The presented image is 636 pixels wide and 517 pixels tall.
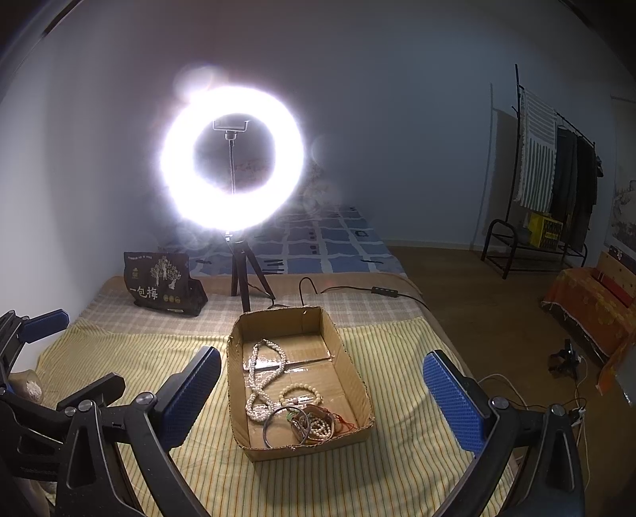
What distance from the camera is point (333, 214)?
142.5cm

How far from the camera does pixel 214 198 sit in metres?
0.430

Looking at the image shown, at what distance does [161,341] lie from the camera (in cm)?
42.5

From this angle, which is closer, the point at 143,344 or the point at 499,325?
the point at 143,344

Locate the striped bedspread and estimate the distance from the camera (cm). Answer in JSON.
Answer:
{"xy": [159, 350], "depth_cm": 39.9}

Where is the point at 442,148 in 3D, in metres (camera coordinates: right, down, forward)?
(0.936, -0.984, 1.517)

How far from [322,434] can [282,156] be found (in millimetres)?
453

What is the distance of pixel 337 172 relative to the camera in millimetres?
1611

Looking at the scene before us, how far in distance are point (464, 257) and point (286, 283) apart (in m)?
1.677

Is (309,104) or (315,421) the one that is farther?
(309,104)

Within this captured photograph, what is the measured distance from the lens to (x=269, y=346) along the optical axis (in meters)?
0.432

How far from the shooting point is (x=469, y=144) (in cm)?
148.6

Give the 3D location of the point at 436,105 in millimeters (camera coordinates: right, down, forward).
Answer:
(875, -1287, 1352)

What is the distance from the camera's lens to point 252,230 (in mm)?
1118

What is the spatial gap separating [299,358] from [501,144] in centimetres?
232.2

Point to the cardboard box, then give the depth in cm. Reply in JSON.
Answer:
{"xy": [357, 382], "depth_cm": 31.7}

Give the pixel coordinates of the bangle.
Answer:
(284, 426)

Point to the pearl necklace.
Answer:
(258, 378)

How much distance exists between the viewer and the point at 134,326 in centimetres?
45.3

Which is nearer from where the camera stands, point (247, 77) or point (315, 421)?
point (315, 421)

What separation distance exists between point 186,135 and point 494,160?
7.342 ft
